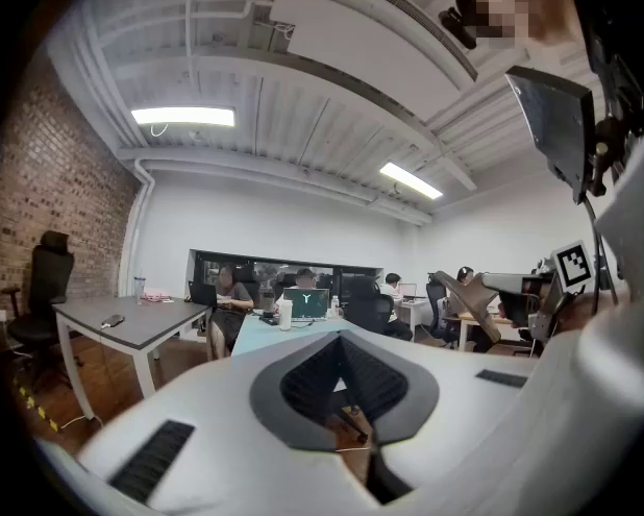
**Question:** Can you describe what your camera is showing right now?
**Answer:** A wide fisheye view of an office with a brick wall on the left, white walls, ceiling lights, and several people sitting at desks, with a dark gripper in the foreground.

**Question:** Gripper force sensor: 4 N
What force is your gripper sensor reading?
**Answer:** 4 N

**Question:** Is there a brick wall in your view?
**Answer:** Yes, on the left.

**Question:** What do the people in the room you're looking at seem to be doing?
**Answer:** Working at desks

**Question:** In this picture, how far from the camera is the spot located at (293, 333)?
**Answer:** Approx. 2.9 ft.

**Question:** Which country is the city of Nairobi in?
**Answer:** Nairobi is in Kenya.

